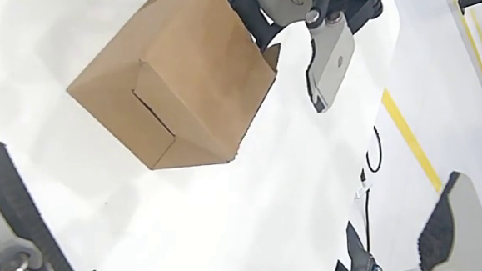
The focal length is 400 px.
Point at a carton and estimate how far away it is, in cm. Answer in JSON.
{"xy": [176, 79], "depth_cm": 21.0}
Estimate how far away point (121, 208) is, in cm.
26.8
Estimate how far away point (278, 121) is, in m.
0.412
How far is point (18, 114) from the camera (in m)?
0.223
